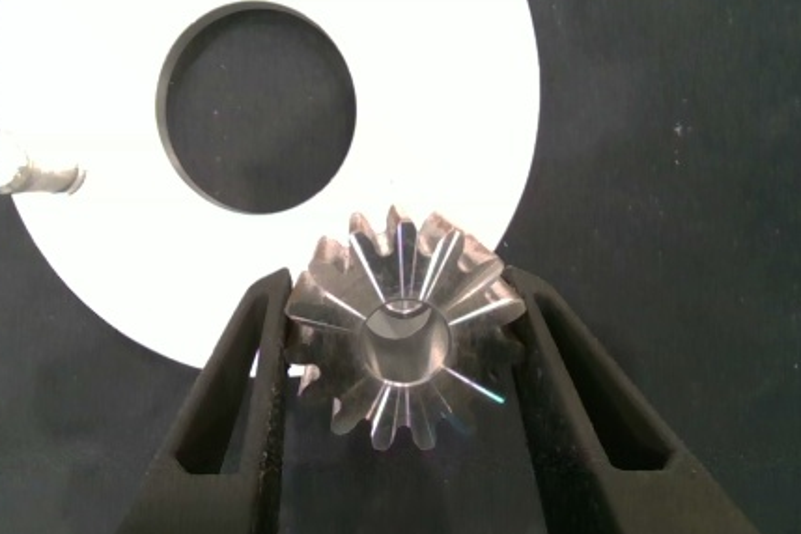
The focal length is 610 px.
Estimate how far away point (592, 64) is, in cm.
14.8
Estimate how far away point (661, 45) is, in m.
0.146
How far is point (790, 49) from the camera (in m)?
0.144
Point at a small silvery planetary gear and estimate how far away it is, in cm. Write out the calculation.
Position in the image: (402, 307)
Opposite edges: (368, 423), (445, 220)
Span in the image = √((445 - 368)² + (423 - 220)²) = 217 px
Real span ≈ 3.8 cm
Distance from the camera = focal length · real span / span in the image = 610 · 3.8 / 217 = 10.7 cm
